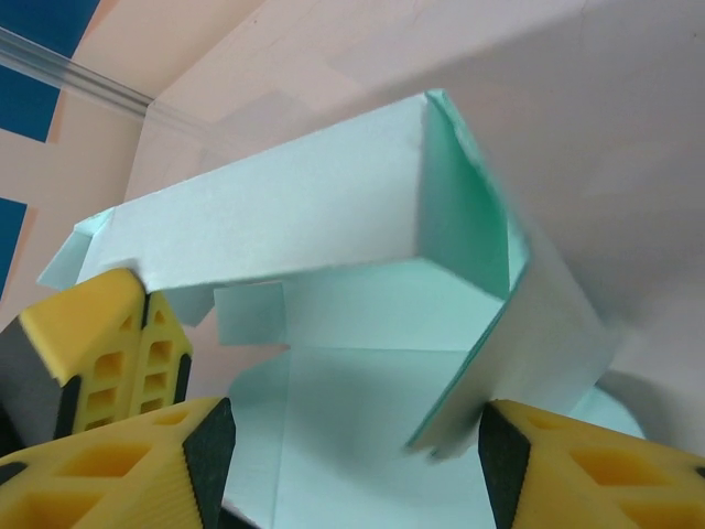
Question: the box at (329,208) or the point at (123,452) nearer to camera
Answer: point at (123,452)

Question: Estimate the distance between the camera and the point at (626,166). Measure in mm. Just the number.
Answer: 160

Question: does the point at (384,436) sit closer to the lens than the point at (24,164) does
Answer yes or no.
Answer: Yes

Question: From the camera, how far is the point at (681,233)? Measure in mm. Just the number.
Answer: 143

Question: Who's farther from the camera here, the point at (24,33) or the point at (325,116)?
Answer: point at (24,33)

